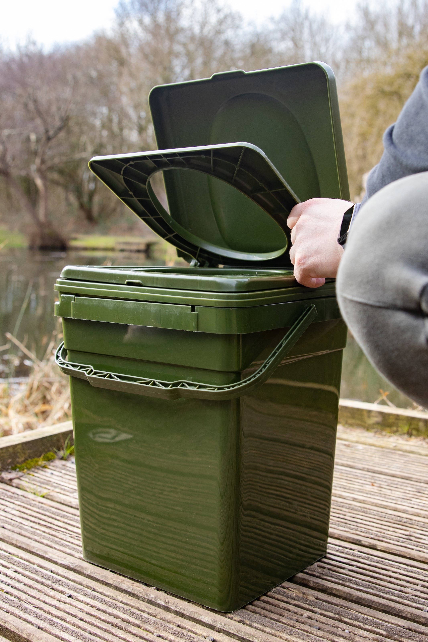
(1) Between the black wristwatch at <347, 223> and the green carry handle at <188, 386>, how far is it in metres? Format: JSON
Solution: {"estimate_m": 0.261}
